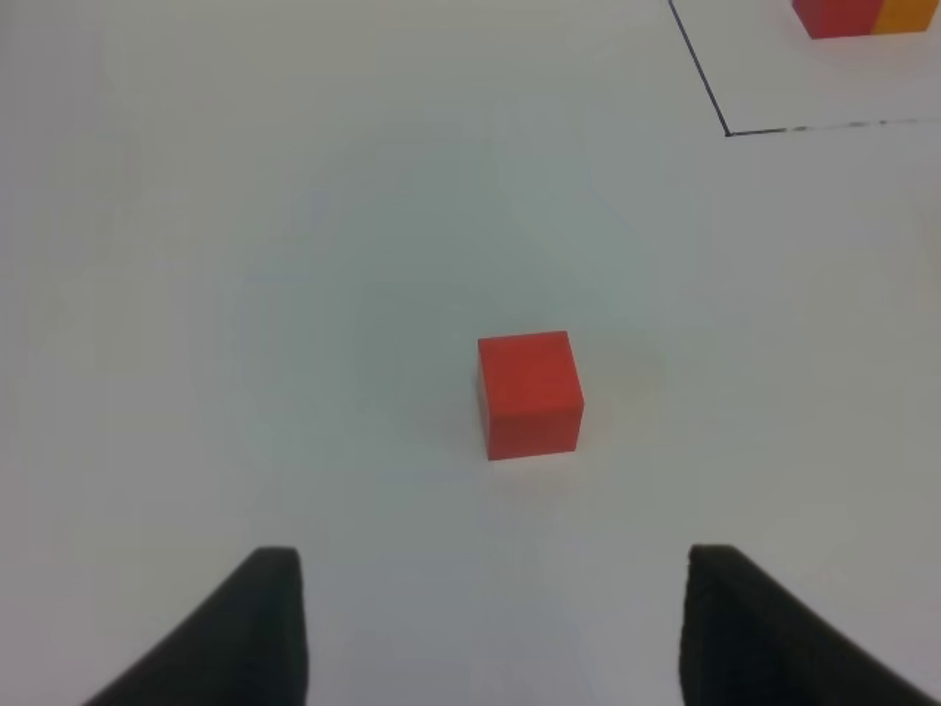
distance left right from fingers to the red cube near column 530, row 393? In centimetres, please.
right 1.8 cm
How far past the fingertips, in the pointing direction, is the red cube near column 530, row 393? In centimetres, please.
21.6 cm
